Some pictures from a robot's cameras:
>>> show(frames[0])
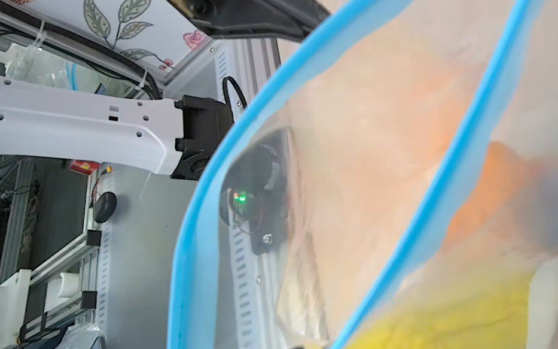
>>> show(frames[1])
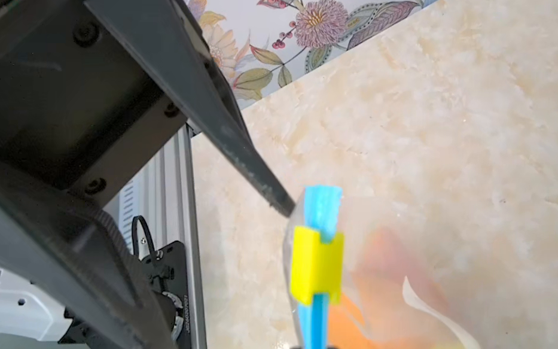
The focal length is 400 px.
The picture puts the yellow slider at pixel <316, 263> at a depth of 0.092 metres.
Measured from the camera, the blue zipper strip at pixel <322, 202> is 0.097 metres away.
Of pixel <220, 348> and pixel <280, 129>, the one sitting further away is pixel <280, 129>.
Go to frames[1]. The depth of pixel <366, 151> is 0.508 metres.
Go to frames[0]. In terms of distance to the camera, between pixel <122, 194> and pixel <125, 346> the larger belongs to pixel <122, 194>.
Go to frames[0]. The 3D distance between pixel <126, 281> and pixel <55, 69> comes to 0.392 metres.
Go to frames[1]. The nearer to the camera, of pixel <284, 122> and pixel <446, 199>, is pixel <446, 199>.
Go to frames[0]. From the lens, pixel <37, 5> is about 0.667 metres away.
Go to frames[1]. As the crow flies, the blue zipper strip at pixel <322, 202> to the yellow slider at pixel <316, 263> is 0.013 metres.
